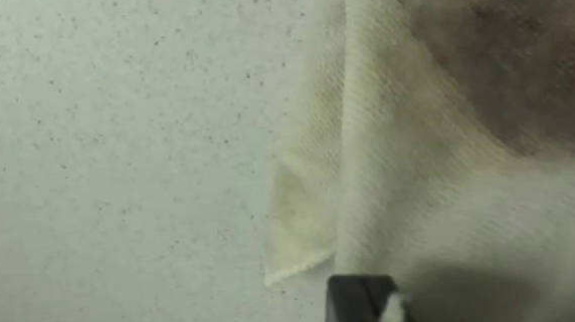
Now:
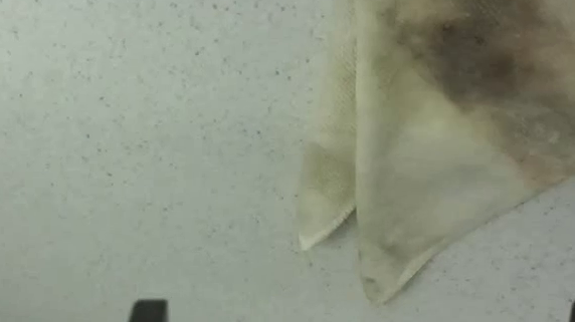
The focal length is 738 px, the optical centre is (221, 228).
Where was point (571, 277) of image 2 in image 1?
out of view
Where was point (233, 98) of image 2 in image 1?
[198, 99]
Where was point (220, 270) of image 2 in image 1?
[184, 283]
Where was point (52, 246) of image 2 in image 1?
[8, 234]
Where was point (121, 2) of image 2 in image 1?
out of view
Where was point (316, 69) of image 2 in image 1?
[293, 77]
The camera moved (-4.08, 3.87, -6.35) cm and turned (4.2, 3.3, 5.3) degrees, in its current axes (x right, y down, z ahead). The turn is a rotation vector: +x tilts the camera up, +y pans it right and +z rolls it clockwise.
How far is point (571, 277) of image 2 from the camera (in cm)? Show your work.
Same point in image 1: out of view, so can't triangulate
Depth ≈ 40.5 cm
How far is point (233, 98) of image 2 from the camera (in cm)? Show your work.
Same point in image 1: (198, 99)
Lens distortion: small
Corrected for the turn = (198, 99) rotated by (-4.2, -3.3, -5.3) degrees = (147, 158)
Shift in x = 147 − 233 = -86 px
Pixels from centre = 147 − 221 = -74 px
Depth = (focal length × move right − pixels from centre × move ahead) ÷ shift = (738 × (-4.08) − (-74) × (-6.35)) ÷ (-86) = (-3011.04 − 469.9) ÷ (-86) = -3480.94 ÷ (-86) = 40.5 cm
